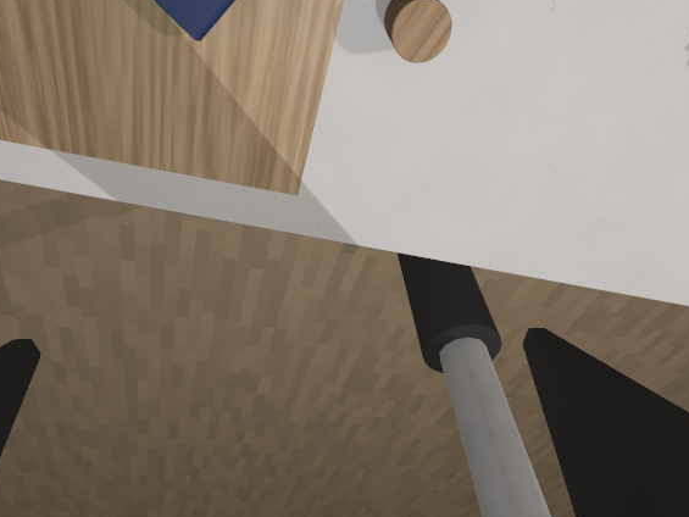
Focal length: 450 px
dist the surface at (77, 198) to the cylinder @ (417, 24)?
1358 mm

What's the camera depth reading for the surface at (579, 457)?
81 mm

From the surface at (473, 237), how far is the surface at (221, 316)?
1435 mm

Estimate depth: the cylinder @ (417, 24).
271 mm

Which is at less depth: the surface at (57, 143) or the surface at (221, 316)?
the surface at (57, 143)

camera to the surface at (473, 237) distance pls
428 mm

